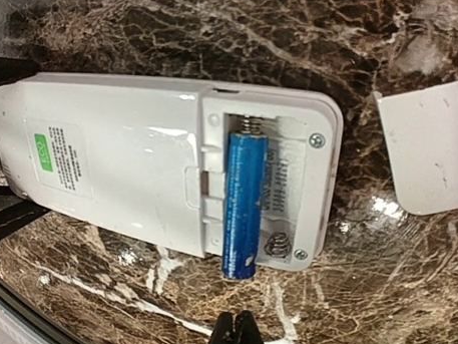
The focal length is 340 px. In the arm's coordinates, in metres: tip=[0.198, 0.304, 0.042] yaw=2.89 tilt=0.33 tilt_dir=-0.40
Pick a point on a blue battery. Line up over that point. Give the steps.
Blue battery: at (249, 148)
Spot straight below the gripper: (263, 259)
Error right in the image ≈ -0.001 m
Error up in the image ≈ 0.050 m
Image right, in the arm's axes = (cos(yaw), sin(yaw)) = (cos(2.89), sin(2.89)) = (-0.969, 0.249)
Image up, in the arm's axes = (-sin(yaw), cos(yaw)) = (-0.249, -0.969)
Move = error right · image right + error up · image up = -0.001 · (-0.969, 0.249) + 0.050 · (-0.249, -0.969) = (-0.011, -0.049) m
Goal = tip + move = (0.198, 0.304) + (-0.011, -0.049) = (0.187, 0.255) m
Distance to move = √((-0.011)² + (-0.049)²) = 0.050 m
Already lined up (within 0.02 m)? 0.050 ≥ 0.02, so no
